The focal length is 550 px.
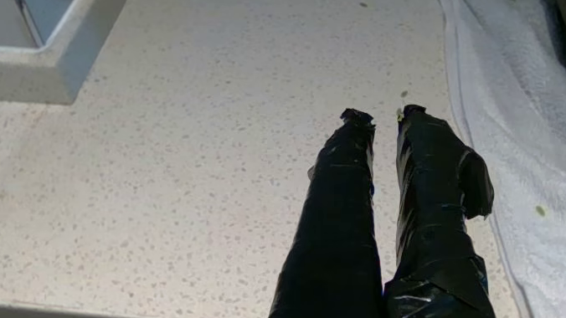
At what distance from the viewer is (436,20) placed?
1.747ft

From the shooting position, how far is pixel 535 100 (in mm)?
438

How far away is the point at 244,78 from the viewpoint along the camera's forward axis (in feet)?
1.565

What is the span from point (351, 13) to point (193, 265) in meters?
0.306

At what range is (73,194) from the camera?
39.5 cm

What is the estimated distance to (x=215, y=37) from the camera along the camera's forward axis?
516mm

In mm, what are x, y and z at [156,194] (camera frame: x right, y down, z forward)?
(-89, 26, 393)

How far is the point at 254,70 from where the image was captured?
0.484 meters

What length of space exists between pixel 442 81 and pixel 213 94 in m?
0.195

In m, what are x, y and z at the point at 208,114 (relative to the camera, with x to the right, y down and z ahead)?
(-0.059, -0.035, 0.446)

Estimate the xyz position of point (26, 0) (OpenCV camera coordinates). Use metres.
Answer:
(-0.184, -0.113, 0.411)

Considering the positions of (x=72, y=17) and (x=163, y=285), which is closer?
(x=163, y=285)

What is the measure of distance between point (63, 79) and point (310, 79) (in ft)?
0.645

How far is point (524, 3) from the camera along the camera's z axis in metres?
0.522

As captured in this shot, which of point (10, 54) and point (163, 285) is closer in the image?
point (163, 285)

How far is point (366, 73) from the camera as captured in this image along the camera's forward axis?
0.479 meters

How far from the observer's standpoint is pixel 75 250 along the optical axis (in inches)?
14.39

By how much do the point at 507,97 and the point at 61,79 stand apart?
0.356 m

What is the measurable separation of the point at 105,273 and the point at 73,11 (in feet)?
0.767

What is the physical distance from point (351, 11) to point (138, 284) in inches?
13.20

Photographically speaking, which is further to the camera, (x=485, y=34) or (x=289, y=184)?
(x=485, y=34)
